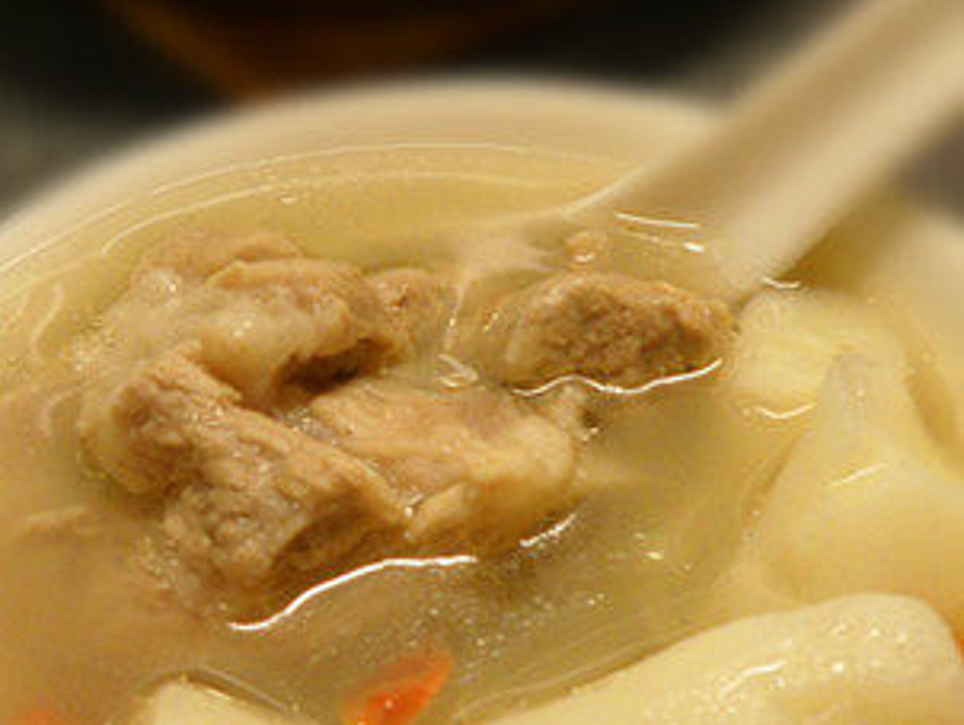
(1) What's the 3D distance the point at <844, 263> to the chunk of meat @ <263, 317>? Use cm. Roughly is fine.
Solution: 8
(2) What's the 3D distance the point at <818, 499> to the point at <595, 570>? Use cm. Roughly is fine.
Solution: 3
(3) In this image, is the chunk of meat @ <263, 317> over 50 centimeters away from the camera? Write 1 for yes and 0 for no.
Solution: 0
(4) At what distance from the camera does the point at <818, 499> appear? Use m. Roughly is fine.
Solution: 0.28
